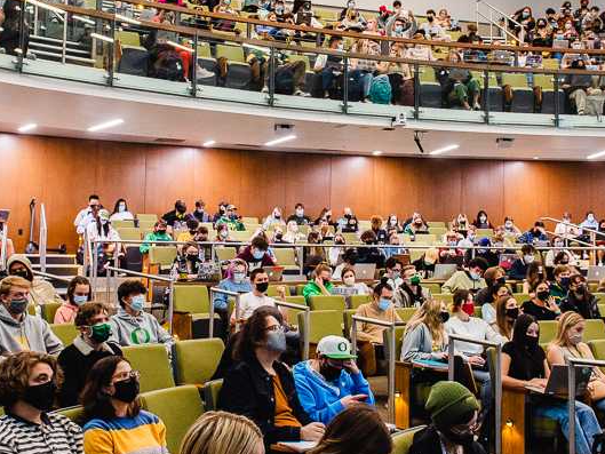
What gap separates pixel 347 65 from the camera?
1297cm

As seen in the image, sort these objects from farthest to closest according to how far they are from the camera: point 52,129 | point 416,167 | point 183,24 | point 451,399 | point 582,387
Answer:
point 416,167, point 52,129, point 183,24, point 582,387, point 451,399

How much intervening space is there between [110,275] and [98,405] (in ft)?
22.7

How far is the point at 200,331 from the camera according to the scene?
814cm

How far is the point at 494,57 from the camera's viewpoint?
49.8ft

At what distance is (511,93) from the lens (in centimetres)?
1404

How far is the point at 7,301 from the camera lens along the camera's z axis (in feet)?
16.0

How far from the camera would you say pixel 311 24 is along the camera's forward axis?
1515 centimetres

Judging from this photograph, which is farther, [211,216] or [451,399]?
[211,216]

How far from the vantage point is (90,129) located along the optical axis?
47.1 ft

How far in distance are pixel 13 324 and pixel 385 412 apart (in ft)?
10.2

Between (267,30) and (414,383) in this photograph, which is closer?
(414,383)

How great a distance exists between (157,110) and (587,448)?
858cm

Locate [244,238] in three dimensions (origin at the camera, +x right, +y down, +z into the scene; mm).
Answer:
(-870, 163, 12230)

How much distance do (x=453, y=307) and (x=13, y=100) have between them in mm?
7153

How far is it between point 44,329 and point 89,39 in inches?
259

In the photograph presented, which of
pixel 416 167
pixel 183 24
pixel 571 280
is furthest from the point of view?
pixel 416 167

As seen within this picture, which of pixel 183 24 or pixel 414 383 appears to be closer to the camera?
pixel 414 383

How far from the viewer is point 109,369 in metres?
3.27

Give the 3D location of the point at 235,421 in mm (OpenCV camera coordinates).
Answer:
(-175, 503, 2152)

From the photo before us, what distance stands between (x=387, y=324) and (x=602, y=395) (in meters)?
1.50

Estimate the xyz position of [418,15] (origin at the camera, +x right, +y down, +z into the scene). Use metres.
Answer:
(2.92, -5.36, 20.36)

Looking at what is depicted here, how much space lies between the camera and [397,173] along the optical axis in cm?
1796
